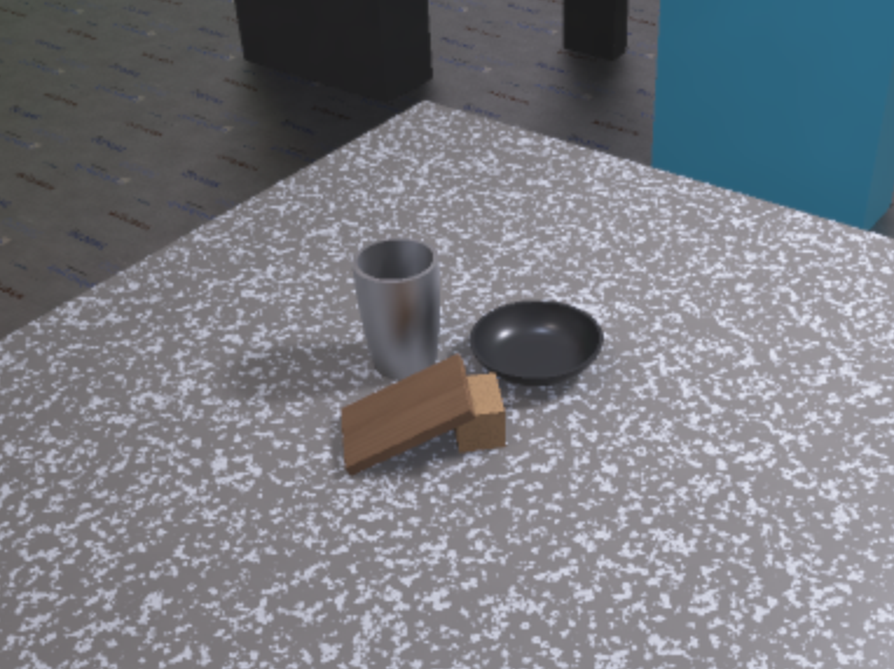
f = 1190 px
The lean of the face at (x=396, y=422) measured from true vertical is 67 degrees.
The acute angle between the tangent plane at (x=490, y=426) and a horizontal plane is 89 degrees.
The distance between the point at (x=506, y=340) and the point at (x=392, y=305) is 10.7cm.
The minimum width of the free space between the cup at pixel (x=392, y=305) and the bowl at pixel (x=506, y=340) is 2.2cm.
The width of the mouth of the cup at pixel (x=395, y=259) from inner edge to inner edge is 5.2cm.
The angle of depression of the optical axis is 35 degrees.
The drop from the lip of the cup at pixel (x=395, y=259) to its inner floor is 8.3cm.
